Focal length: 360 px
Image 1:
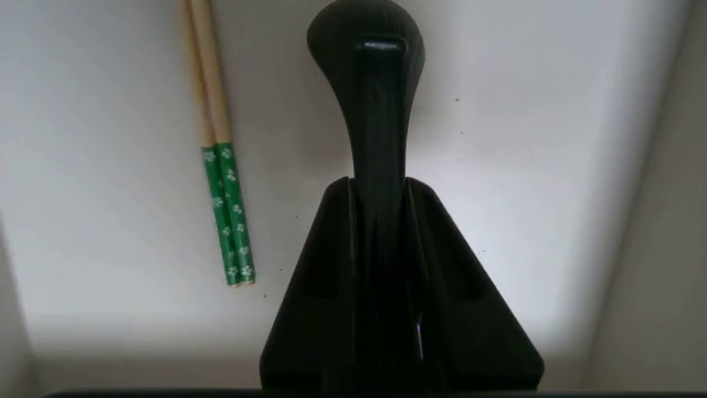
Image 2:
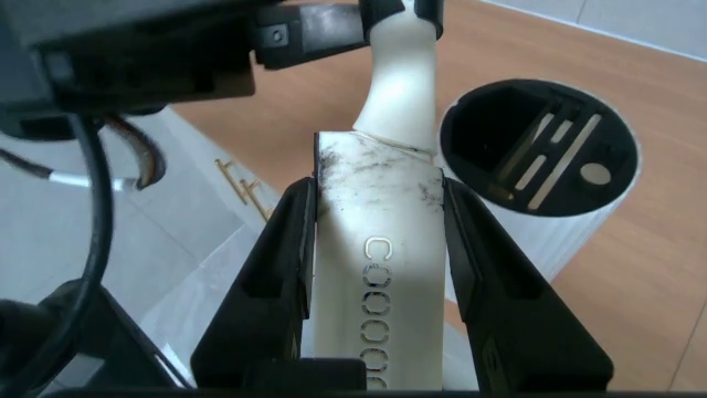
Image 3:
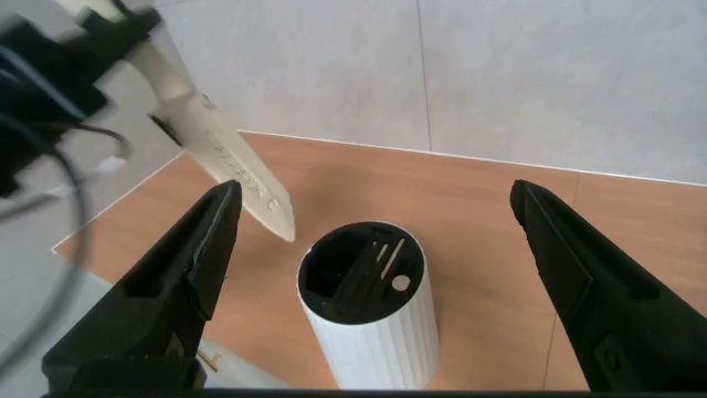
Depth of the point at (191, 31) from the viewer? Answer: 102.0 cm
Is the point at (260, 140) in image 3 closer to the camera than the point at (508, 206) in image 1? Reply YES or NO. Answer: NO
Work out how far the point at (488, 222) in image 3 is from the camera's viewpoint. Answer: 64.9 cm
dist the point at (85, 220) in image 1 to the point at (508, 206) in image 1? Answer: 22.1 cm
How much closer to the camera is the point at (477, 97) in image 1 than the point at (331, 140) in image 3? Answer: 84.5 cm
